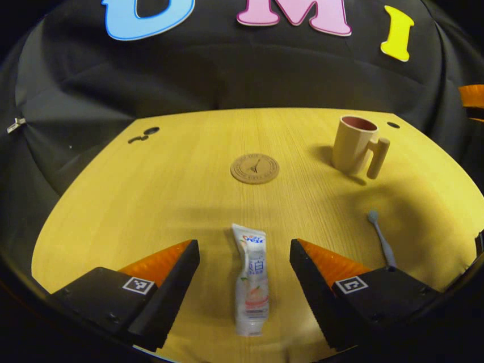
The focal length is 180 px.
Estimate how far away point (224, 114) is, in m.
0.57
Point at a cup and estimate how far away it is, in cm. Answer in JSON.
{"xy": [357, 143], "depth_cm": 28.4}
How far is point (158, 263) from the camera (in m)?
0.10
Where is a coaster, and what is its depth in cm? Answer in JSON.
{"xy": [253, 169], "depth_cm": 34.0}
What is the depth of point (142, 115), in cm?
56.7
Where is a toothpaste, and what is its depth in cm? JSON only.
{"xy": [251, 284], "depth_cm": 14.7}
